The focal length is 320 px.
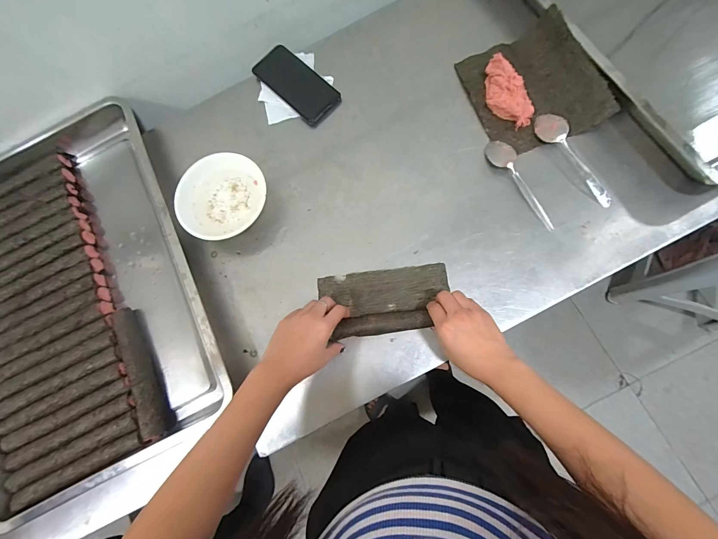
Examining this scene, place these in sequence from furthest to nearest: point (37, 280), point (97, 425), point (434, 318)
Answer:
1. point (37, 280)
2. point (97, 425)
3. point (434, 318)

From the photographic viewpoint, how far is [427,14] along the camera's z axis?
58.1 centimetres

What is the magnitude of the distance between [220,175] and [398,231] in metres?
0.309

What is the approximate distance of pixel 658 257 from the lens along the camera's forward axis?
1154 mm

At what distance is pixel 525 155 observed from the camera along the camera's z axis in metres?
0.493

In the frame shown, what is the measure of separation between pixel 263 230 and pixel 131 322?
25.4cm

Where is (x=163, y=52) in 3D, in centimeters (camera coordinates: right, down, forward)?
(-32.6, -36.2, 53.9)

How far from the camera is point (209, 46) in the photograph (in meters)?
0.565

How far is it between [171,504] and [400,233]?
41.3cm

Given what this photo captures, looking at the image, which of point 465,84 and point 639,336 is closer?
point 465,84

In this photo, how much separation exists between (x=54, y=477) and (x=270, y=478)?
2.677 feet

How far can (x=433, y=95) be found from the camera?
1.824 feet

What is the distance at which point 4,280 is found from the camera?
0.525 m

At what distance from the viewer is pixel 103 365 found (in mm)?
485

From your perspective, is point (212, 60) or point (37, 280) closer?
point (37, 280)

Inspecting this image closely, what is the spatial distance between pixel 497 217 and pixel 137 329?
592 mm

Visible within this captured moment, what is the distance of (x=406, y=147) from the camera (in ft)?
1.773

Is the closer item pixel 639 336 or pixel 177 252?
pixel 177 252

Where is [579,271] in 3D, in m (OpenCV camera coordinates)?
(0.318, 0.002, 0.466)

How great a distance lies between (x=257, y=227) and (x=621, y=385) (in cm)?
131.2

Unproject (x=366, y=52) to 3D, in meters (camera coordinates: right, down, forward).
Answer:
(0.014, -0.394, 0.586)

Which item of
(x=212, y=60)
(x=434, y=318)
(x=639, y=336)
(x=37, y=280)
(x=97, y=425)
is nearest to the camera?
(x=434, y=318)

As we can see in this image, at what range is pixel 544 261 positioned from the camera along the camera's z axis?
1.564 ft
